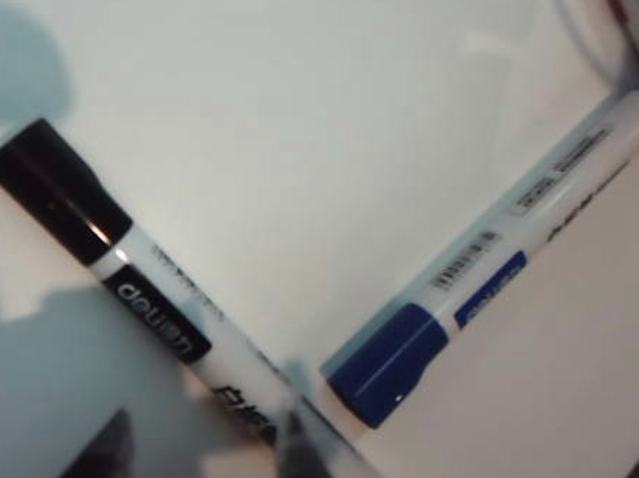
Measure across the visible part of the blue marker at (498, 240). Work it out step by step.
Physical size: about 1.7 cm
Edges: (480, 223), (525, 265)
Size in pixels = sqrt((525 - 480)^2 + (265 - 223)^2) = 62 px
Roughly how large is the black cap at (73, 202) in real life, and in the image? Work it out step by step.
Physical size: about 3.0 cm
Edges: (10, 139), (113, 242)
Size in pixels = sqrt((113 - 10)^2 + (242 - 139)^2) = 146 px
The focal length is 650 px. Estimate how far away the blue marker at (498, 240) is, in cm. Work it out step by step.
Distance = focal length * physical size / size in pixels = 650 * 1.7 / 62 = 17.8 cm
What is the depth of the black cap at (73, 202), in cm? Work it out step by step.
Distance = focal length * physical size / size in pixels = 650 * 3.0 / 146 = 13.4 cm
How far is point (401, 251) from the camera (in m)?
0.18
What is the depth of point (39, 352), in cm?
14.6
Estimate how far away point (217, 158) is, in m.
0.16
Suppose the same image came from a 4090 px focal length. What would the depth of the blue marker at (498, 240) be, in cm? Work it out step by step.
Distance = focal length * physical size / size in pixels = 4090 * 1.7 / 62 = 112.1 cm
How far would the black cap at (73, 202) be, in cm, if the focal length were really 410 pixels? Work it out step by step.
Distance = focal length * physical size / size in pixels = 410 * 3.0 / 146 = 8.4 cm
